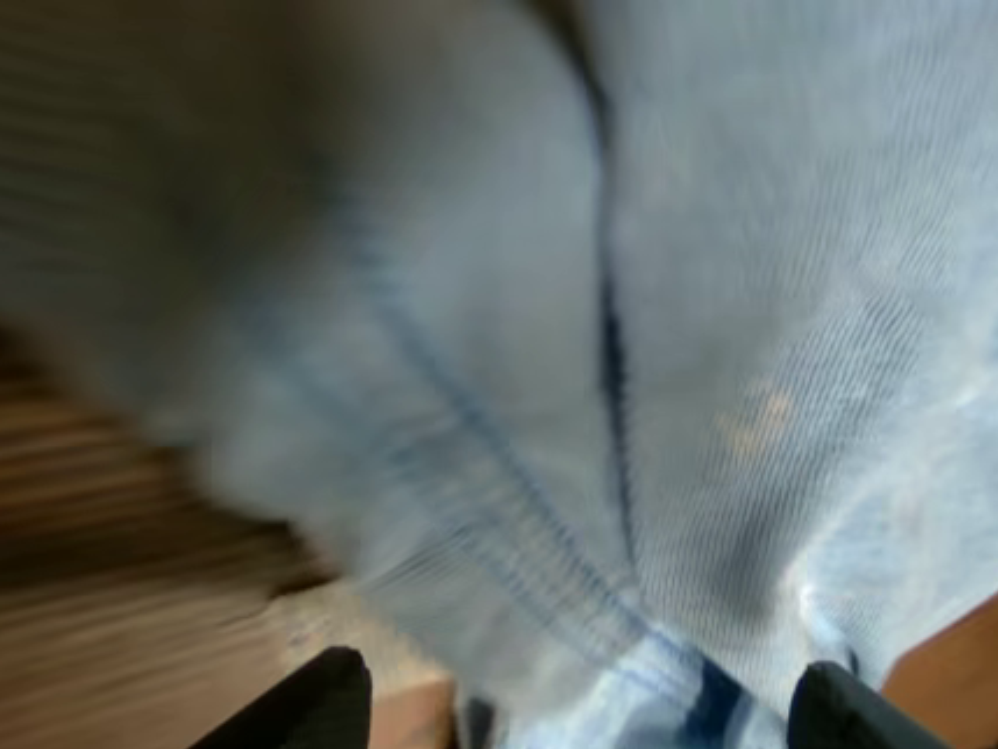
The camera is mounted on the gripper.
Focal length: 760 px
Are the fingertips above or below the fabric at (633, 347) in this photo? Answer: below
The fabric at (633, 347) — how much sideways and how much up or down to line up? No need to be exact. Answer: 1 cm to the right, 4 cm up
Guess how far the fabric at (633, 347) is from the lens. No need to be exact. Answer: 8 cm
